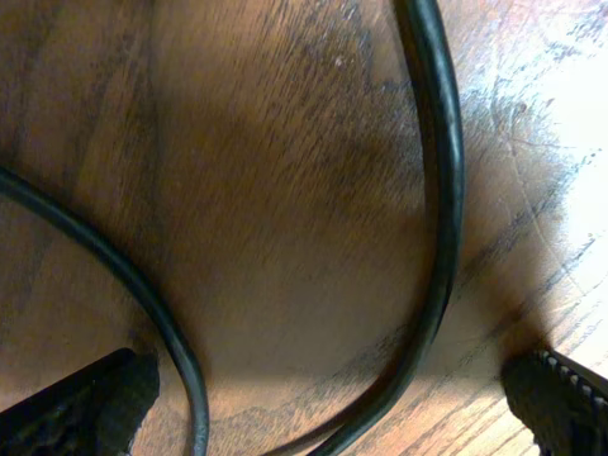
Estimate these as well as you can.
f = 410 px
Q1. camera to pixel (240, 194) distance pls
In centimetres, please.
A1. 7.8 cm

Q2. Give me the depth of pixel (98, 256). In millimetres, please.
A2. 86 mm

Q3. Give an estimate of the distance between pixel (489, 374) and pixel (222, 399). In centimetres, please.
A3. 6.5 cm

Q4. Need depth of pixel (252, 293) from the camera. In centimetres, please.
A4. 8.8 cm

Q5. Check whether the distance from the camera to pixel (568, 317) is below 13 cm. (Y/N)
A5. Y

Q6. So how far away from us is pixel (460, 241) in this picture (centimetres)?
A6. 7.7 cm

